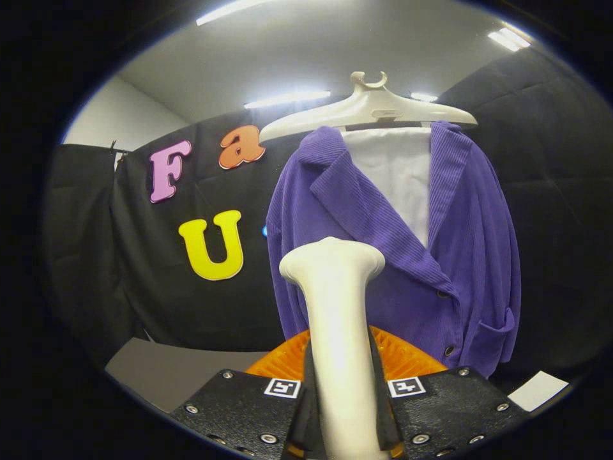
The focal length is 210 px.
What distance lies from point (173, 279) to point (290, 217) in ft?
2.770

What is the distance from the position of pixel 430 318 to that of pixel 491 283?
0.396 ft

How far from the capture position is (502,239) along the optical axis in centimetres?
21.9

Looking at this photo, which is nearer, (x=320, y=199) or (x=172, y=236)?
(x=320, y=199)

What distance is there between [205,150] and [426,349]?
3.744 feet

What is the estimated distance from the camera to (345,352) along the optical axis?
9.0cm

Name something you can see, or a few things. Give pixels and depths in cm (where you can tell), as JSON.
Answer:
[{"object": "garment steamer", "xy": [334, 306], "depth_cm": 11.9}, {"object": "hanger", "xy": [370, 108]}, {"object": "purple jacket", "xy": [389, 256]}]

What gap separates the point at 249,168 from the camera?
874mm

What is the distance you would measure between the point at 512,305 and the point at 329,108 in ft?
1.691

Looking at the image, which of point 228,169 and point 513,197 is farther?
point 228,169

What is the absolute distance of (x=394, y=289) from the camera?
0.788ft

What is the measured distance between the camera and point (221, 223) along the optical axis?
0.858 metres

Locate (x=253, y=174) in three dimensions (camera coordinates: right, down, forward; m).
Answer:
(-0.240, -0.275, 0.872)

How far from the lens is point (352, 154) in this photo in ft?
0.854

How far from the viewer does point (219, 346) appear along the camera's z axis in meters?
0.792

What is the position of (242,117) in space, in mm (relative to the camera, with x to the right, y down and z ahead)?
(-355, -648, 892)

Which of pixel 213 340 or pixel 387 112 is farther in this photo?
pixel 213 340

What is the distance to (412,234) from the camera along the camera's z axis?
0.229 m
